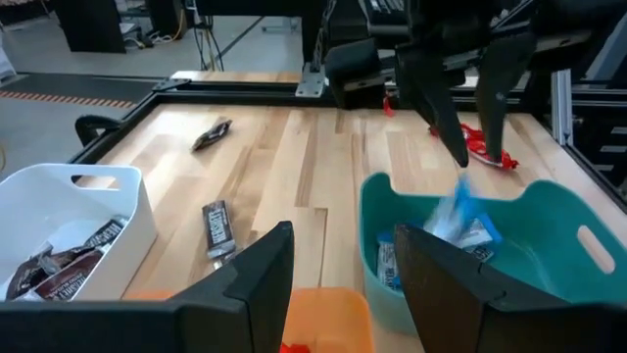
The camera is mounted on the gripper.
Input: Please say which is closer to the gripper's fingertips: the white tray at (39, 210) or the dark bar at (217, 230).
Output: The dark bar
Input: Given that the teal tray at (549, 210) won't move, must the dark bar at (217, 230) go left or right to reach it?
Output: Right
Input: Suppose the gripper extends 110 millimeters forward. Do the fingertips end up beyond the point level with the teal tray at (549, 210)?
Output: Nope
